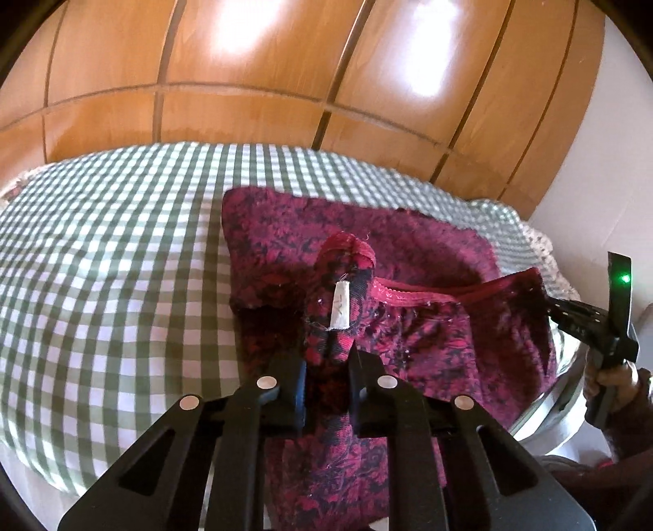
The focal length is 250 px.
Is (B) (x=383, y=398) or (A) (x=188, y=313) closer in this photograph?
(B) (x=383, y=398)

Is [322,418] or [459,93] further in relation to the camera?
[459,93]

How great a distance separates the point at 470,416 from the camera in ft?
0.189

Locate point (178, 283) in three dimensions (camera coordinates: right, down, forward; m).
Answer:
(-0.149, 0.009, 0.220)

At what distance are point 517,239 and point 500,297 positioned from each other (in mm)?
729

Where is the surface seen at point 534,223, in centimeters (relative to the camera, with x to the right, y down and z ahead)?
(114.0, -27.9, 101.1)

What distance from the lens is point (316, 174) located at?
477mm

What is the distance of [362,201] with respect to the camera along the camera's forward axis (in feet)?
1.523

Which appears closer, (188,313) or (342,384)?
(342,384)

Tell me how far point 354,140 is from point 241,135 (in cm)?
28.1

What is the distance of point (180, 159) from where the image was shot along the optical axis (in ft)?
1.251

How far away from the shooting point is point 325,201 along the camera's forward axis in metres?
0.298

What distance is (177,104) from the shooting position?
0.384m

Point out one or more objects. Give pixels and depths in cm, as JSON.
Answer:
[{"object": "glossy wooden panelled wardrobe", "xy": [245, 82], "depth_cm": 40.3}, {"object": "white label", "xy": [341, 306], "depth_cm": 10.3}]

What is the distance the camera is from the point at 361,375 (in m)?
0.083

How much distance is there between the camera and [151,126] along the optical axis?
0.393 metres

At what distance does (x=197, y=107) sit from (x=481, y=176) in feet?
3.044

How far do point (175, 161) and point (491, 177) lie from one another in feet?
3.317
